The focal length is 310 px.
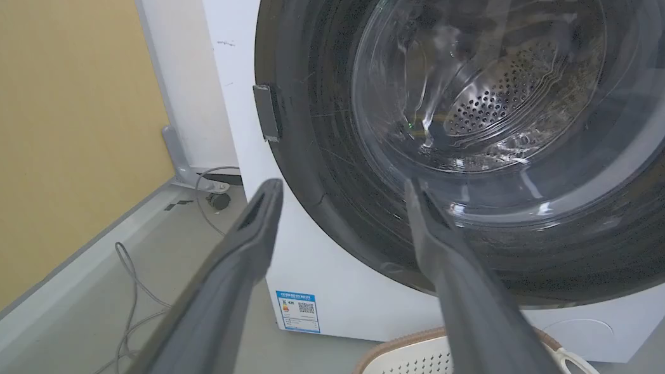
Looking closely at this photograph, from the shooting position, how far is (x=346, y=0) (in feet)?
0.915

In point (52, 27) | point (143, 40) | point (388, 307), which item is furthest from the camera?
point (143, 40)

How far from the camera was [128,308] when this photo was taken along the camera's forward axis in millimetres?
721

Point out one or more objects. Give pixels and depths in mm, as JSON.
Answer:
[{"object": "door", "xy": [328, 158], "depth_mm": 358}, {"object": "drum", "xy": [506, 94], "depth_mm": 345}]

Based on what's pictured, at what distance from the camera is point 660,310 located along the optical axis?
40.3 cm

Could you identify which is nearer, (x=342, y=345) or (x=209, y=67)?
(x=342, y=345)

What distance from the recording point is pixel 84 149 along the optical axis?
760mm

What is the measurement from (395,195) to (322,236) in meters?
0.125

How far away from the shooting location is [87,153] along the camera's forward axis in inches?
30.29

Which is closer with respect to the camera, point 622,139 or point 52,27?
point 622,139

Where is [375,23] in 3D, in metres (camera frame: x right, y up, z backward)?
(0.043, 0.166, -0.303)

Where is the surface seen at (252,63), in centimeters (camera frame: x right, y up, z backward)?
(-8.7, 13.3, -33.1)

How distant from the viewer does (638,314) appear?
41.4 centimetres

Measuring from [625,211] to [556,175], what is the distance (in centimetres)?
7.9

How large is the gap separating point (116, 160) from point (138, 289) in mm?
344

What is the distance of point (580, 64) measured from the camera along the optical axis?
1.008ft

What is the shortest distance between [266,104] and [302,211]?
0.167 meters

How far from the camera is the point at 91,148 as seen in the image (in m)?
0.776
